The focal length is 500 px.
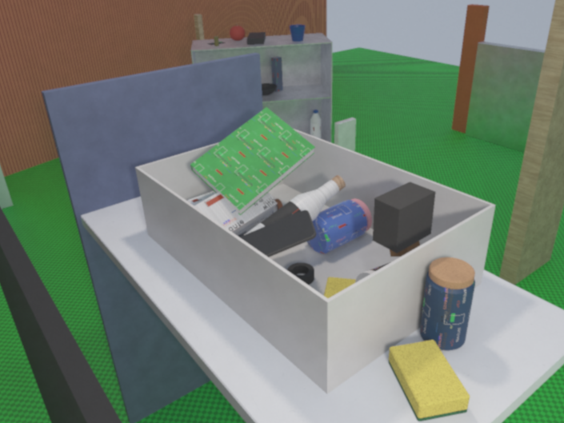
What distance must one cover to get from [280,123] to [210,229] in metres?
0.359

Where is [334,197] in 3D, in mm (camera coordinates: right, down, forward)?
(126, -33, 1211)

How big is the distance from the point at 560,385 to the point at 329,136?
169.7 centimetres

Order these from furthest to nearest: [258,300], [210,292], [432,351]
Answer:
[210,292]
[258,300]
[432,351]

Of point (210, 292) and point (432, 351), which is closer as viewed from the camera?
point (432, 351)

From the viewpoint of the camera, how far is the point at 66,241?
2626 millimetres

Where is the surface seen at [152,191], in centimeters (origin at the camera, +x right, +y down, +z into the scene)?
(-26.8, -4.2, 104.2)

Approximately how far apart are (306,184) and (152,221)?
39.9 cm

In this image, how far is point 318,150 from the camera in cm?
119.7

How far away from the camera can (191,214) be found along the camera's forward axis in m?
0.920

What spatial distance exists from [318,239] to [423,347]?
0.334 metres

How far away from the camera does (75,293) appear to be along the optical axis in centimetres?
223.4

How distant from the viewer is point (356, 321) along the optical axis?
72.0 centimetres

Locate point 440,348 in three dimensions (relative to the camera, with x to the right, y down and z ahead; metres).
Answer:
(0.252, 0.217, 0.800)

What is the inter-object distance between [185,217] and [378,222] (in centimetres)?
35.8

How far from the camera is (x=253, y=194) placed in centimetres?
103.5

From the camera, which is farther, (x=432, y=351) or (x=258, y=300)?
(x=258, y=300)

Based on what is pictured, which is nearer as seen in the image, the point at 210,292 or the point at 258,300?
the point at 258,300

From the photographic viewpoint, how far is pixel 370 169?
1081mm

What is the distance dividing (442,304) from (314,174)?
0.560m

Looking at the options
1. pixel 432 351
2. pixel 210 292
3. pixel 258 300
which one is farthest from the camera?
pixel 210 292

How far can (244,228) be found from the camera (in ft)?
3.497

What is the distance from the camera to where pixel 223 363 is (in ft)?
2.631
